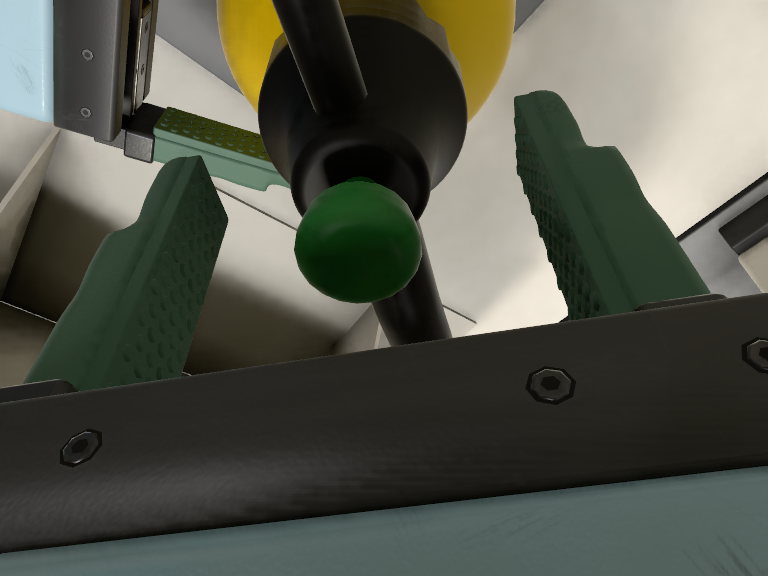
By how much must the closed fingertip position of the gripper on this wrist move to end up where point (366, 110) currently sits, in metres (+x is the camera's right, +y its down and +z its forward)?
(0.002, -0.008, -0.015)

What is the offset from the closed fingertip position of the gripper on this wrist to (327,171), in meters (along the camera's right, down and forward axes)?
(-0.007, 0.005, -0.014)

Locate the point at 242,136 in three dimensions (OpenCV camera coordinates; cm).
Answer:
(-5.7, -6.1, 24.4)

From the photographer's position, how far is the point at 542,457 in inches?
2.15

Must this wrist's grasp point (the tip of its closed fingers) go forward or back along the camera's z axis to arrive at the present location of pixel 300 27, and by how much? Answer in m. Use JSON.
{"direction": "back", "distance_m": 0.028}

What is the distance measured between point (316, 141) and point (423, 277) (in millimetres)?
50

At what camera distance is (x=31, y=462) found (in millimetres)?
66

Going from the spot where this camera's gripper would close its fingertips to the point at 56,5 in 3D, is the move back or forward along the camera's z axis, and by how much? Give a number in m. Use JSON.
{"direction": "forward", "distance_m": 0.037}

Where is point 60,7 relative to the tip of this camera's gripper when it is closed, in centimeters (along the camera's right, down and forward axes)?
(-9.5, -5.6, 3.8)

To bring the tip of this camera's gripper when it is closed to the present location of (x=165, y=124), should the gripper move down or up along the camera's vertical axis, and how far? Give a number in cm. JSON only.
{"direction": "up", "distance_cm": 3.1}

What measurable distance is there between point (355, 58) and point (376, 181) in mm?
27

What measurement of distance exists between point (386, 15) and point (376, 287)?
73mm

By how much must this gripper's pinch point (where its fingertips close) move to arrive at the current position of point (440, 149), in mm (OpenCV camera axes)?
(21, -6, 13)

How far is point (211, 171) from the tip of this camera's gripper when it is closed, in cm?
10.9

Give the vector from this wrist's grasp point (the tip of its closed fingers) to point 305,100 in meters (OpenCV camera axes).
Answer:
(-0.014, -0.014, -0.003)

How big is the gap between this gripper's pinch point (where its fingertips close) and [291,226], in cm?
30.0

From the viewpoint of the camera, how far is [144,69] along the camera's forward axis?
0.233m

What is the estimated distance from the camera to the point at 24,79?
20.1cm

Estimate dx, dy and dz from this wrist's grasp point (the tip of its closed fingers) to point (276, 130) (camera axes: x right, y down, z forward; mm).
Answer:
(-23, -11, 11)

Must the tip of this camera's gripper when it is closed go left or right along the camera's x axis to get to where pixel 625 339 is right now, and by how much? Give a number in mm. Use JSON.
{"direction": "right", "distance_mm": 31}
